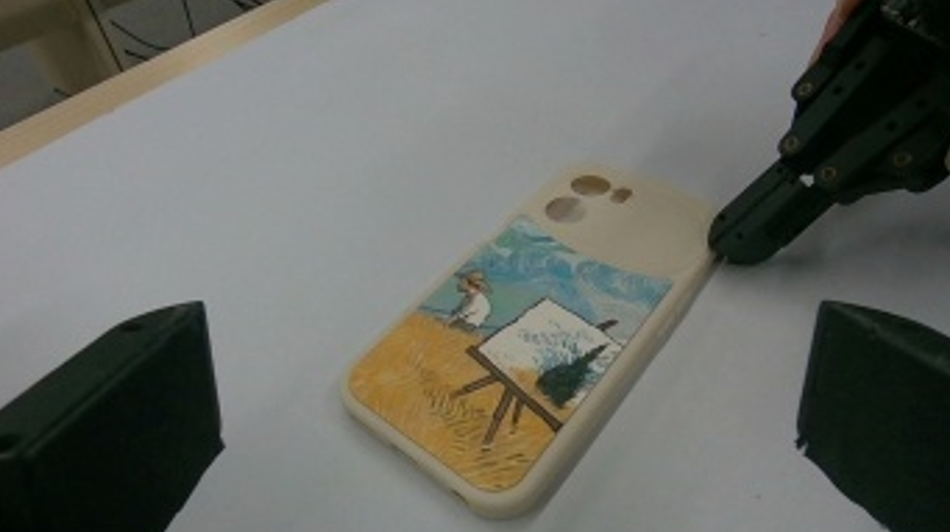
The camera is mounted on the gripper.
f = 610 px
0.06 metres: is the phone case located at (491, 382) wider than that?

yep

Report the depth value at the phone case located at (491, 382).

roughly 8.2 inches

